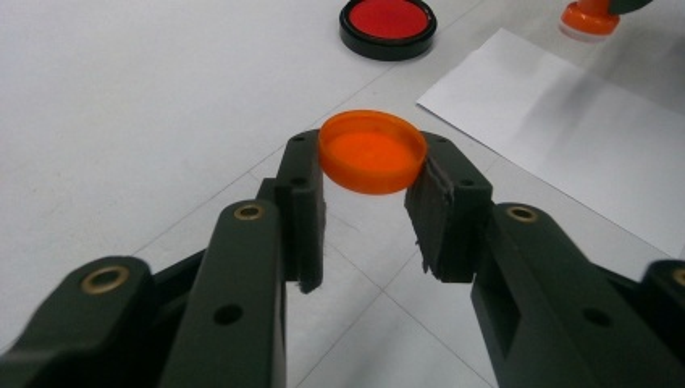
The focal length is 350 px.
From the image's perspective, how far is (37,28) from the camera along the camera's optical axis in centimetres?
25.0

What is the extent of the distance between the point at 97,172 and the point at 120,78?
0.08 meters

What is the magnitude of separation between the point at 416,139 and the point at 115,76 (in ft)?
0.71

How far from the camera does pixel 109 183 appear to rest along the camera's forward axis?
0.585 feet

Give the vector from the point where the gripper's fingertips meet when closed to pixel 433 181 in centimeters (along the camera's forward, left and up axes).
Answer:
(-1.6, -1.9, -0.1)

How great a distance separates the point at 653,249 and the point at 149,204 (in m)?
0.24

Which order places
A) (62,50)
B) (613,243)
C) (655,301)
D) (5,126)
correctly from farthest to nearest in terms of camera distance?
(62,50) → (5,126) → (613,243) → (655,301)

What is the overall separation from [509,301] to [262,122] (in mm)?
167

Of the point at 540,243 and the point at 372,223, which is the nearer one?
the point at 540,243

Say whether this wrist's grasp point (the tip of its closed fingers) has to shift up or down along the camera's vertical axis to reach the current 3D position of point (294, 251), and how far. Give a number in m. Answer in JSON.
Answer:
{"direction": "down", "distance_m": 0.018}

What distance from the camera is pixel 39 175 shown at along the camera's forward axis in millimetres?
180

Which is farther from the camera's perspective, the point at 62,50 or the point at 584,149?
the point at 62,50

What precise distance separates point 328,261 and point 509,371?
9.9 centimetres

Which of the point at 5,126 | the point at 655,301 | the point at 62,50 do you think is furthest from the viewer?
the point at 62,50

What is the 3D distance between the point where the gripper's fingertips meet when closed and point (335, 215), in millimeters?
66

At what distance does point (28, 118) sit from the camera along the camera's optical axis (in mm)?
201

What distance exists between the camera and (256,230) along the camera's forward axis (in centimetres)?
7.2

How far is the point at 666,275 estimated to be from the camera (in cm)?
6.3

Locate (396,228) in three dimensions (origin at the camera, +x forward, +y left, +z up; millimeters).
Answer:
(169, -26, -17)

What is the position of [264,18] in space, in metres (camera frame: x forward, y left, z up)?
(0.265, 0.060, 0.133)

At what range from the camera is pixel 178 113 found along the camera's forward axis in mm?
207

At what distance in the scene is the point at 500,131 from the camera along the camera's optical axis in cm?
20.5

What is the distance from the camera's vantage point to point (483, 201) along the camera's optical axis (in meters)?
0.08

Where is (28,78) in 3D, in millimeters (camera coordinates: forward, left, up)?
(220, 199, 73)

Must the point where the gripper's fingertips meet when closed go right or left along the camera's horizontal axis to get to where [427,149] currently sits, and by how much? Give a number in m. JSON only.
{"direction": "right", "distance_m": 0.019}

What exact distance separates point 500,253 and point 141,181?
0.572 ft

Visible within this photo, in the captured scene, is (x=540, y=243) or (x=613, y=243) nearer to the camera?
(x=540, y=243)
